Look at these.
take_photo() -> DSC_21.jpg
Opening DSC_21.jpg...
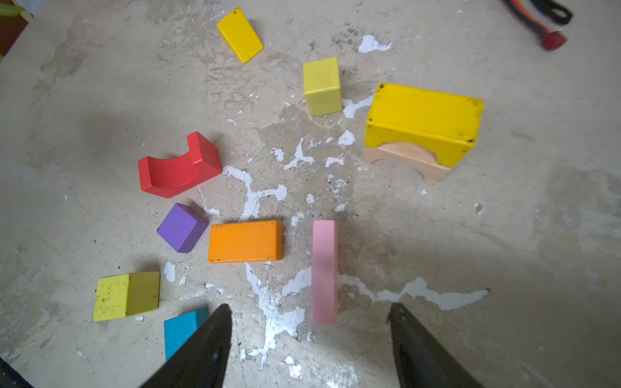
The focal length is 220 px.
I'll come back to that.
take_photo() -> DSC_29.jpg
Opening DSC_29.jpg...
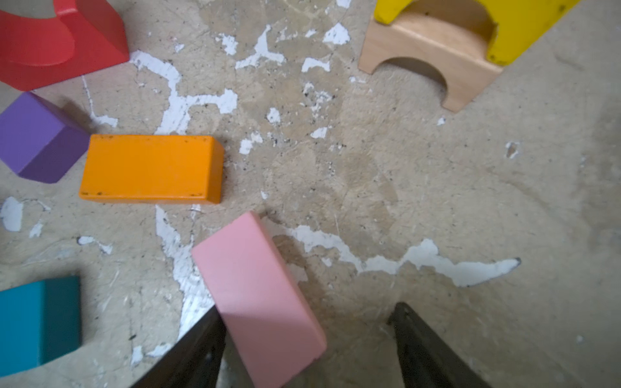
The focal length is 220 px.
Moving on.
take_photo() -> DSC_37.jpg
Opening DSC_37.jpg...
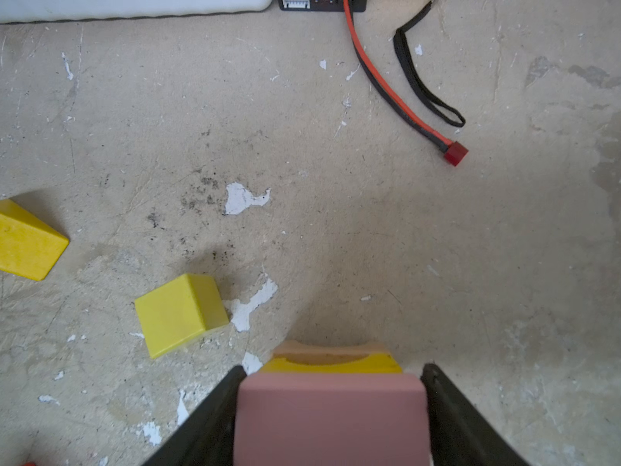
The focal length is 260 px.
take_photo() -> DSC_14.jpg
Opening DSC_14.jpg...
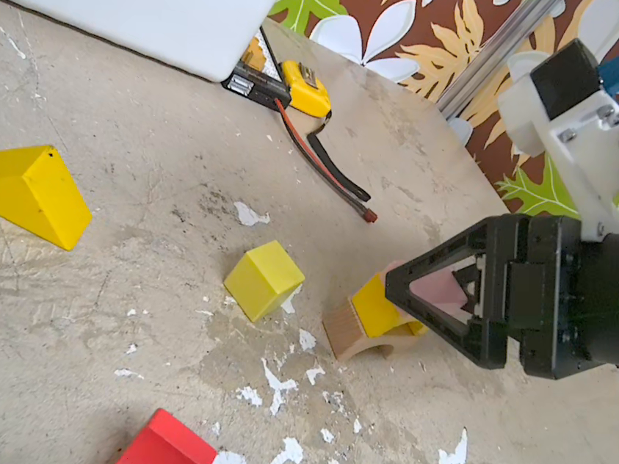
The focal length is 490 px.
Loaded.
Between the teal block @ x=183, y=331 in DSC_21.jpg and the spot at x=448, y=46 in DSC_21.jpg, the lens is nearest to the teal block @ x=183, y=331 in DSC_21.jpg.
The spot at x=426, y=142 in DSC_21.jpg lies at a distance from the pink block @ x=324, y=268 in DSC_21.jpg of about 0.095 meters.
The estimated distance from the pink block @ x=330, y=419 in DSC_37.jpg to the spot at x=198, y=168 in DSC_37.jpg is 0.166 meters.
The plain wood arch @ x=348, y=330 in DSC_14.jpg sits 0.312 meters from the camera.
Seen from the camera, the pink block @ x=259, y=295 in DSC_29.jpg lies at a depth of 0.084 meters.
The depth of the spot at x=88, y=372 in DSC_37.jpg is 0.170 meters.
